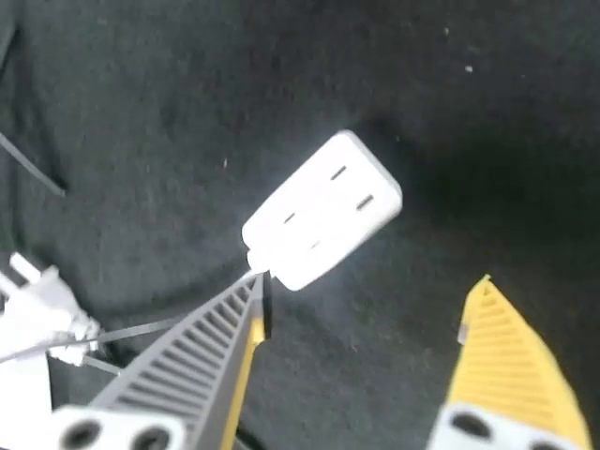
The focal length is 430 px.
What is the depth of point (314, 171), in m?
0.142
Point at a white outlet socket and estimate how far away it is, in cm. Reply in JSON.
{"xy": [323, 211], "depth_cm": 14.2}
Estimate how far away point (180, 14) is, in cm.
16.1
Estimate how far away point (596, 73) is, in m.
0.128
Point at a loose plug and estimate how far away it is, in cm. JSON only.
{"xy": [37, 298], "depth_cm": 17.8}
